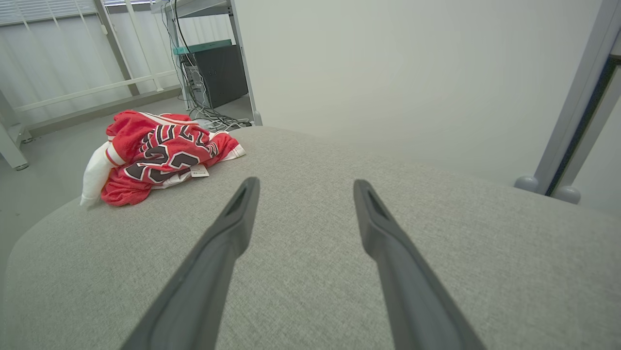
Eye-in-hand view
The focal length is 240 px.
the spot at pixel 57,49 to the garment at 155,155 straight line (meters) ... 2.169
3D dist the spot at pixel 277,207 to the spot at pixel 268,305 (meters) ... 0.116
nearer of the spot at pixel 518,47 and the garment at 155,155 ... garment at 155,155
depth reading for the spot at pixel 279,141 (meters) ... 0.476
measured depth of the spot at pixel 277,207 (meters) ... 0.277
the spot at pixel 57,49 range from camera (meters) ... 1.557
